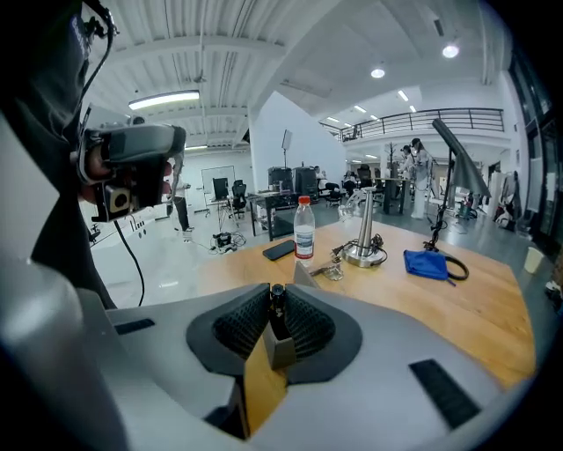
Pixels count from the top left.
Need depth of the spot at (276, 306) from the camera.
About 0.10m.
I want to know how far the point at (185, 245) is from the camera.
About 2.17m.
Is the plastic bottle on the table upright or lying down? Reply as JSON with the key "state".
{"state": "upright"}
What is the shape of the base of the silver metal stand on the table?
The base of the silver metal stand is round.
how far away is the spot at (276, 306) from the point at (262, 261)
About 0.37m.
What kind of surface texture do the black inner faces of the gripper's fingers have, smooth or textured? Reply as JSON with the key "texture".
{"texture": "textured"}
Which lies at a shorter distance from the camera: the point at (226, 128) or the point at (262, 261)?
The point at (262, 261).
